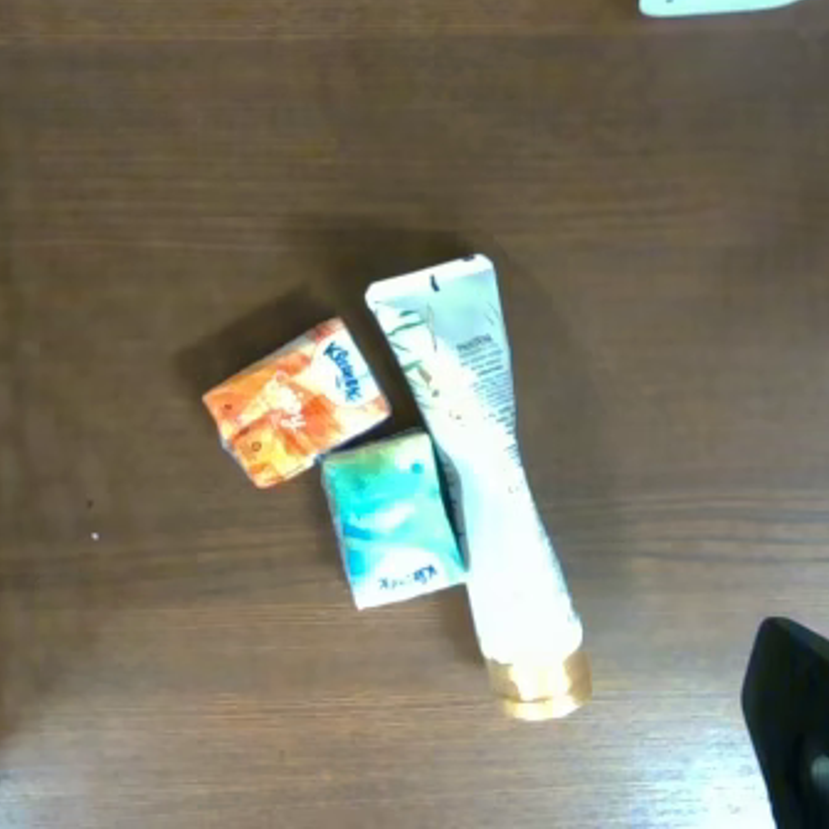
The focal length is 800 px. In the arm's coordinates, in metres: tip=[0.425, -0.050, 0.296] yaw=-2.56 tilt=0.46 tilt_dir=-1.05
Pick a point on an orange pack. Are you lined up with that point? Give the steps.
Orange pack: at (297, 400)
Going straight down, the gripper lands at: (335, 460)
Gap right in the image ~ -0.018 m
Gap up in the image ~ 0.027 m
Image right, in the arm's axes = (cos(yaw), sin(yaw)) = (cos(-2.56), sin(-2.56)) = (-0.836, -0.549)
Image up, in the arm's axes = (-sin(yaw), cos(yaw)) = (0.549, -0.836)
Move = gap right * image right + gap up * image up = -0.018 * (-0.836, -0.549) + 0.027 * (0.549, -0.836) = (0.030, -0.013) m
Target = tip + move = (0.425, -0.050) + (0.030, -0.013) = (0.455, -0.063) m
Distance to move = sqrt(0.030**2 + (-0.013)**2) = 0.033 m
Lined up (within 0.02 m)? 0.033 >= 0.02, so no
